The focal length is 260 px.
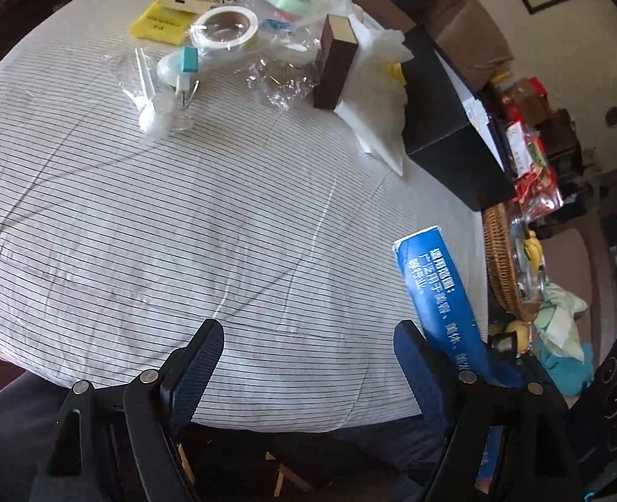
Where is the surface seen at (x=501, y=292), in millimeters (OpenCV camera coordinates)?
(443, 93, 478)

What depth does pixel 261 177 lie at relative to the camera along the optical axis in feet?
0.70

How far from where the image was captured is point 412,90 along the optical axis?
1.223 feet

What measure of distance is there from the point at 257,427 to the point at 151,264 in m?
0.14

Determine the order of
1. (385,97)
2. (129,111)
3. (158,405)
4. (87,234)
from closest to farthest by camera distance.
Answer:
1. (158,405)
2. (87,234)
3. (129,111)
4. (385,97)

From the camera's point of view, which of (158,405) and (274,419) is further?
(274,419)

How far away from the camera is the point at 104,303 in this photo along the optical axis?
4.95 inches

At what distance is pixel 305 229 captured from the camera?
8.98 inches

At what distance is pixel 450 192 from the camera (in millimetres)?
449

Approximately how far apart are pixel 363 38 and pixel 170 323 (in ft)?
0.96

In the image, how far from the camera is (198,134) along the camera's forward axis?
18.6 cm

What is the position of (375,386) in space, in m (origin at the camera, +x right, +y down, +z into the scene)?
(0.070, 0.140, 0.240)

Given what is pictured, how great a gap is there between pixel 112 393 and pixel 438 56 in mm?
735

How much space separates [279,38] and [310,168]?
0.14 m

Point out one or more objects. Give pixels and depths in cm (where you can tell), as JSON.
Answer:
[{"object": "teal plug", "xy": [188, 62], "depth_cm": 15.5}, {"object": "wicker basket", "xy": [501, 263], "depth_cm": 45.3}, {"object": "tape roll", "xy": [224, 27]}, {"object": "black box", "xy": [449, 134], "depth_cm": 30.9}, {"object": "striped tablecloth", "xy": [183, 212], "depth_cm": 16.9}, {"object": "brown box", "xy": [334, 62], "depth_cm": 21.4}]

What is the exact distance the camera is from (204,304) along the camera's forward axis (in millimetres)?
165

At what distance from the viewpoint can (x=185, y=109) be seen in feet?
0.59
